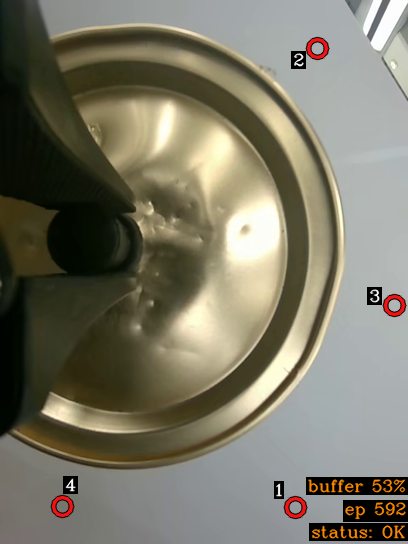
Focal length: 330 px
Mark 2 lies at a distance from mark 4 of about 62 cm.
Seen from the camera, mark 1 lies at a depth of 36 cm.
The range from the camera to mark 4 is 45 cm.
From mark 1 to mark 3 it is 25 cm.
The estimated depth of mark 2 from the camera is 29 cm.
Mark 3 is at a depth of 31 cm.
